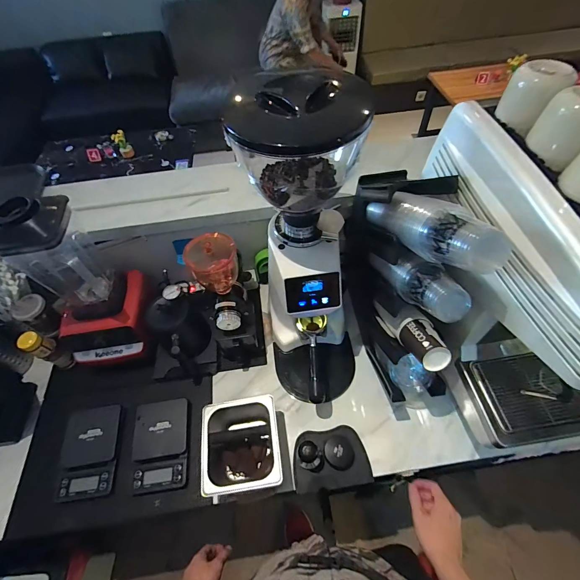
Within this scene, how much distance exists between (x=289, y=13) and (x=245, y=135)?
1988mm

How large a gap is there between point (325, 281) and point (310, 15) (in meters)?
2.474

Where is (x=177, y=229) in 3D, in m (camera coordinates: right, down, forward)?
(-0.293, -0.158, 0.818)

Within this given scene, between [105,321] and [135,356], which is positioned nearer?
[105,321]

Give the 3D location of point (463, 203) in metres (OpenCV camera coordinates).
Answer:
(0.304, -0.152, 0.552)

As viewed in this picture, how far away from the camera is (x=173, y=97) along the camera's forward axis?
2.398 metres

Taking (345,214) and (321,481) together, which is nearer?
(321,481)

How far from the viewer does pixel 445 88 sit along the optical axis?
213.2 cm

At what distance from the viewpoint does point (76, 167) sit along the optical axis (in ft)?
6.800

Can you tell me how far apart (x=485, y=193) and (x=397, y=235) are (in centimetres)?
14.5

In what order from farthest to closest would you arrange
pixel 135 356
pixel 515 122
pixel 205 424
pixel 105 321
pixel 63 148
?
pixel 63 148
pixel 135 356
pixel 105 321
pixel 205 424
pixel 515 122

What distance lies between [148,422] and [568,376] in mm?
819

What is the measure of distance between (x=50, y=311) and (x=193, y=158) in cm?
144.7

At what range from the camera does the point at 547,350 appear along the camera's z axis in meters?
0.433

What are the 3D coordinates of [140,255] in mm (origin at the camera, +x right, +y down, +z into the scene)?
(-385, -90, 809)

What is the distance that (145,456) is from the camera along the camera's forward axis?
740 mm

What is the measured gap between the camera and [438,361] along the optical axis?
0.566m

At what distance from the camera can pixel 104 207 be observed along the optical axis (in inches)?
32.25

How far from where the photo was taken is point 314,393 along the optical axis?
0.707 meters

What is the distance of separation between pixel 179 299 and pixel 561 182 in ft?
2.385

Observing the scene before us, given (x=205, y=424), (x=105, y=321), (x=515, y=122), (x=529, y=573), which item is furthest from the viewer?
(x=529, y=573)

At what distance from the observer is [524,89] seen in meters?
0.466

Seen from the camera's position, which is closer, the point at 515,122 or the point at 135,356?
the point at 515,122
